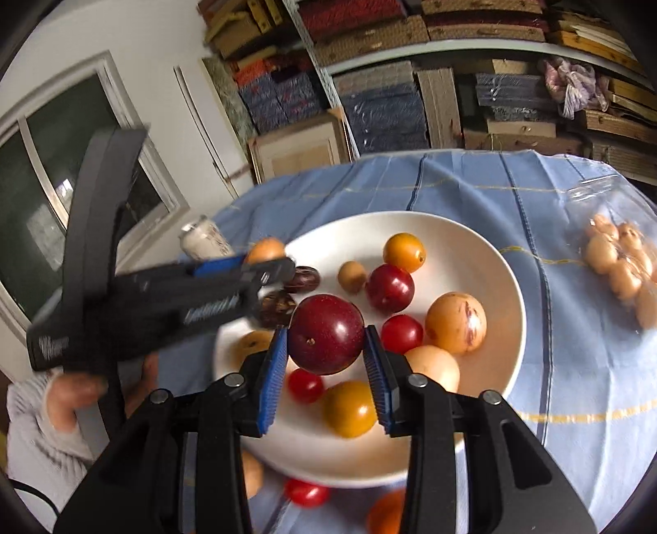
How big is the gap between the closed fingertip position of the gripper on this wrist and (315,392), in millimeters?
57

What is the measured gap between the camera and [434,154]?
1.423 ft

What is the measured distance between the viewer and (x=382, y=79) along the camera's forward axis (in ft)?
2.935

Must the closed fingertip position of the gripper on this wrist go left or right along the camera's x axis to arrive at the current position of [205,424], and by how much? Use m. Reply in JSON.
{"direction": "left", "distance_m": 0.033}

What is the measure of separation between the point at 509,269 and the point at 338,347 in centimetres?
14.7

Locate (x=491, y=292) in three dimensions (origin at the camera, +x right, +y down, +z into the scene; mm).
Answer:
(128, 17, 162)

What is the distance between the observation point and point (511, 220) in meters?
0.236

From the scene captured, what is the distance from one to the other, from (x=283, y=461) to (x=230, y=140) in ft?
5.325

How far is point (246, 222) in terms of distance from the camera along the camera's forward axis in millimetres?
488

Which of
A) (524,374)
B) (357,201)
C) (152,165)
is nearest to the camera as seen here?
(524,374)

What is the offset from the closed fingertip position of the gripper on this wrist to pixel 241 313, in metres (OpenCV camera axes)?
(-0.039, -0.017, -0.019)

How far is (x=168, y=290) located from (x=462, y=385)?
171 millimetres

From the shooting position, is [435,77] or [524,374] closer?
[524,374]

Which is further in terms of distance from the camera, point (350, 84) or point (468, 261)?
point (350, 84)

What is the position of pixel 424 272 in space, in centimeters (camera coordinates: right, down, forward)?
(9.4, 0.1, 22.3)

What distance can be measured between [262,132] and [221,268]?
1.579 m

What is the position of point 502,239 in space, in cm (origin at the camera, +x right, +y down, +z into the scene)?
(18.9, -3.3, 21.7)

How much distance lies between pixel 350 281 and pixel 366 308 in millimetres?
28

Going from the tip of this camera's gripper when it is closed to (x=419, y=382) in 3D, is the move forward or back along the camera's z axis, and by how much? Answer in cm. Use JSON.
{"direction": "back", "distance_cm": 5.6}

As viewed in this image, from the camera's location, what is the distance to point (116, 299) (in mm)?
72

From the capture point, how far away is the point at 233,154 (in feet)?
4.520

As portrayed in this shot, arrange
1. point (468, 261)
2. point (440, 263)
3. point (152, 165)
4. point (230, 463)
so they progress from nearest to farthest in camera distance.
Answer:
point (230, 463) < point (468, 261) < point (440, 263) < point (152, 165)

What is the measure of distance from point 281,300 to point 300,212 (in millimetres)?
241

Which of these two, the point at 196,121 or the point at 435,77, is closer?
the point at 435,77

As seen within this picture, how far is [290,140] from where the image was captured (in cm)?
123.7

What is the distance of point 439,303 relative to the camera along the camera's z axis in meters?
0.153

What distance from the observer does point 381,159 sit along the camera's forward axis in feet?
1.636
